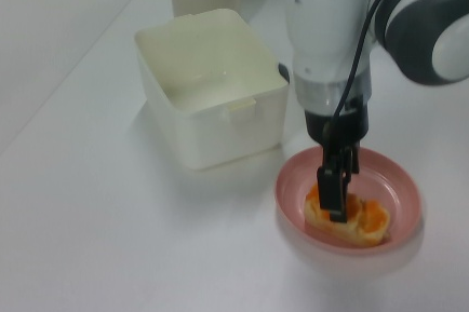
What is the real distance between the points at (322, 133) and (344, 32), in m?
0.15
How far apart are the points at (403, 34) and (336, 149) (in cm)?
19.8
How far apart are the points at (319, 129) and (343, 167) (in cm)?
6.6
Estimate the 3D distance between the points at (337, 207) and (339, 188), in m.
0.03
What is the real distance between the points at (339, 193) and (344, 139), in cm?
6.5
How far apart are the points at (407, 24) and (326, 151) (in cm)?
21.7
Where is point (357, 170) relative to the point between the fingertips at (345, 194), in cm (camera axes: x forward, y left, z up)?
2.5, -2.2, 2.9
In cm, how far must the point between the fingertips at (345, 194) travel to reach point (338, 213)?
6.1
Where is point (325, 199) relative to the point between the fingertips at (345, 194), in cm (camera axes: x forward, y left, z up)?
-7.3, 4.2, 0.9
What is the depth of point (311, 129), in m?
0.79
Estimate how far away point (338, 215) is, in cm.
82.4
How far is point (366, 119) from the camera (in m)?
0.79
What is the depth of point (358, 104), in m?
0.73
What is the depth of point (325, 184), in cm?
78.1
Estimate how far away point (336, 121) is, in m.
0.76
